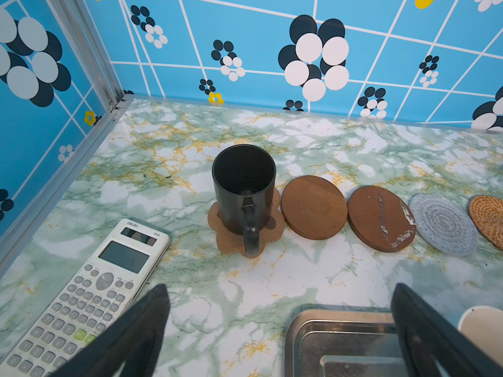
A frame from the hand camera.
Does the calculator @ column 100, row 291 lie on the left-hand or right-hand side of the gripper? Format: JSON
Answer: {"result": "left"}
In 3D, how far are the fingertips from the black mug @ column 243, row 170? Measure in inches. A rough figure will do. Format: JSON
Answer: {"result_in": 10}
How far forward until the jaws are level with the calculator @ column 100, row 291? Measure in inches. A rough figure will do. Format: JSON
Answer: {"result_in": 5}
